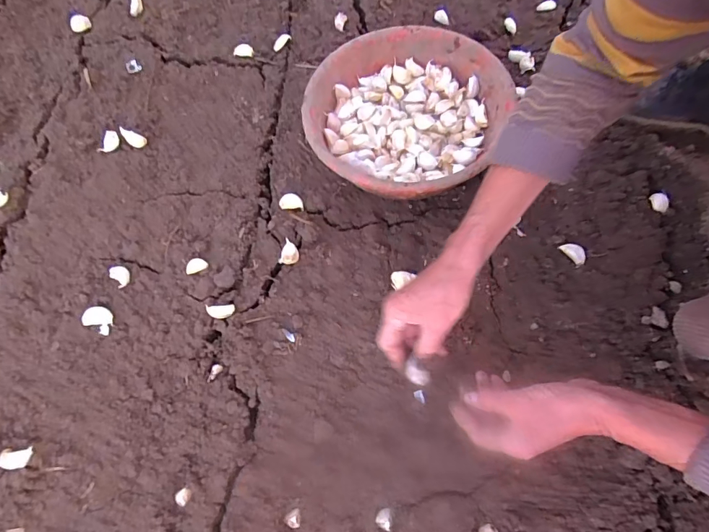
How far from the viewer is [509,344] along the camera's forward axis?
0.544m

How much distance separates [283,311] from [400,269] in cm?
17.0

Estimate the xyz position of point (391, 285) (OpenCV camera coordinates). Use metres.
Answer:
(0.050, 0.026, 0.582)

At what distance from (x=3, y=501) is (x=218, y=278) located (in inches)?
12.88

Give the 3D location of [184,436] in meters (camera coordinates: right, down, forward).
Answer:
(-0.196, 0.197, 0.490)

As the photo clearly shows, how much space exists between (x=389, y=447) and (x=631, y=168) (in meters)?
0.507

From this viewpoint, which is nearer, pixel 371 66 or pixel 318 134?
pixel 318 134

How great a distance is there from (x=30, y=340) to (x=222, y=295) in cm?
24.3

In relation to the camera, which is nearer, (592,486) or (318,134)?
(592,486)

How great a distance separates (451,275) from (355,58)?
0.419 metres

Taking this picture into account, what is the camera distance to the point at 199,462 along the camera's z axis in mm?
478

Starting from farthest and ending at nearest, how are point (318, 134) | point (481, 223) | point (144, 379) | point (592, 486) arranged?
point (318, 134)
point (144, 379)
point (592, 486)
point (481, 223)

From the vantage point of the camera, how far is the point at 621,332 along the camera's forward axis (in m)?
0.529

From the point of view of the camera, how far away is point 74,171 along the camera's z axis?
2.124 ft

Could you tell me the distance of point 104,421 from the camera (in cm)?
49.7

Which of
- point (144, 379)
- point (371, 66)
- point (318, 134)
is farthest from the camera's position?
point (371, 66)

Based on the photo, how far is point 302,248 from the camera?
0.602m

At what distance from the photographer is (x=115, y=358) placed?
53.0 cm

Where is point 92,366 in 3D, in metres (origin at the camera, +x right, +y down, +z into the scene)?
(-0.323, 0.123, 0.524)

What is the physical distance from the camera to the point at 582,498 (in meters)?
0.462

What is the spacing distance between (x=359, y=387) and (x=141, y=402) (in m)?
0.263

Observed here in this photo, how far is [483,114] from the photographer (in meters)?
0.634

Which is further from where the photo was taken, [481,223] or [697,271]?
[697,271]
